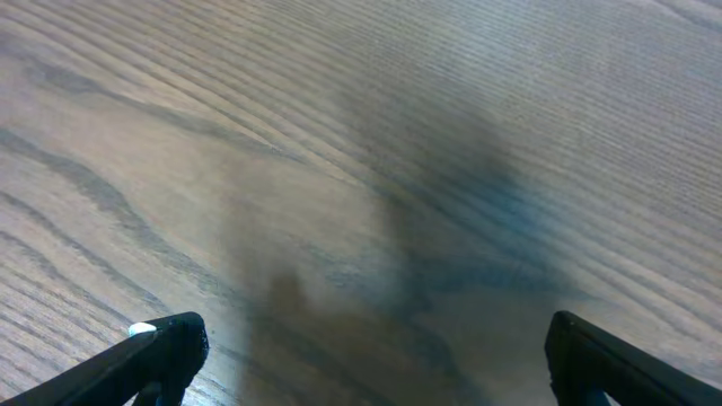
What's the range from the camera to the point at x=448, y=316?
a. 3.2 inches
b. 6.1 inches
b

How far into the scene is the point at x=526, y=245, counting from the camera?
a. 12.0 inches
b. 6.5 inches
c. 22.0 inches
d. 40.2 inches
b

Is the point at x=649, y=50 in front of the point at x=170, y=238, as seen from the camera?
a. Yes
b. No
b

